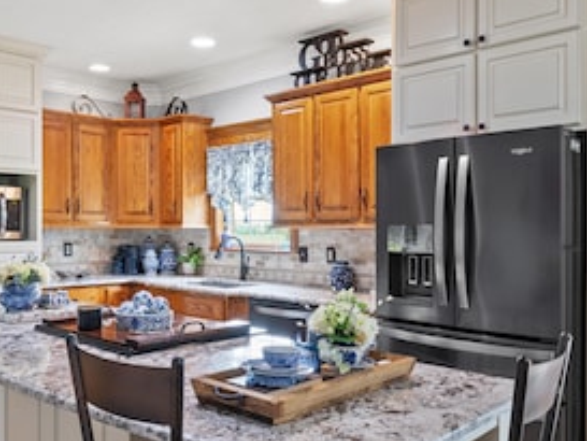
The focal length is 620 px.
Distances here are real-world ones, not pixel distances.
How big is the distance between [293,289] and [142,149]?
1944 millimetres

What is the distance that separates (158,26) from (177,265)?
7.54 feet

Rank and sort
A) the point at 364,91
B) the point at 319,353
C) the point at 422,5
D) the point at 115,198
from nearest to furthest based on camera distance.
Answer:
1. the point at 319,353
2. the point at 422,5
3. the point at 364,91
4. the point at 115,198

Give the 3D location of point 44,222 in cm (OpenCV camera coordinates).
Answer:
(-200, 2, 484)

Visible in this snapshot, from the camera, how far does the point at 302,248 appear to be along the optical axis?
4717 millimetres

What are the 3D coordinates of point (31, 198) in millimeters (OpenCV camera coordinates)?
(-1981, -158, 4565)

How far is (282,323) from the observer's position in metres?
3.88

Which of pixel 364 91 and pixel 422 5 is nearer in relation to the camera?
pixel 422 5

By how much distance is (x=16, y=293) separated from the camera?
2.79 m

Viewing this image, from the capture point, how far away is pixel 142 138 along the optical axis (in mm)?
5350

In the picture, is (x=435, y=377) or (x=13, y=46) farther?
(x=13, y=46)

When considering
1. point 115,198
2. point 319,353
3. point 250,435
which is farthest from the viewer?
point 115,198

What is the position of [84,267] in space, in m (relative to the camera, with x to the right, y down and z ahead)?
(-1.88, 0.43, 5.46)

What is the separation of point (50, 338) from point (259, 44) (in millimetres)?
2964

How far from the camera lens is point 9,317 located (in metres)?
2.67

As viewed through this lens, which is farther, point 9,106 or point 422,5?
point 9,106

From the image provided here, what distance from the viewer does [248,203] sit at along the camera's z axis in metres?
5.08

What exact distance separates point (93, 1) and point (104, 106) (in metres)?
2.11

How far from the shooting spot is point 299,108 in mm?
4149

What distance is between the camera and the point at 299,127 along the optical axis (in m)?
4.15

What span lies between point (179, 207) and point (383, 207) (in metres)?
2.56

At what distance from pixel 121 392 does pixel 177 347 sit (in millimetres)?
909

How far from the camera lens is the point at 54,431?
2.00 m
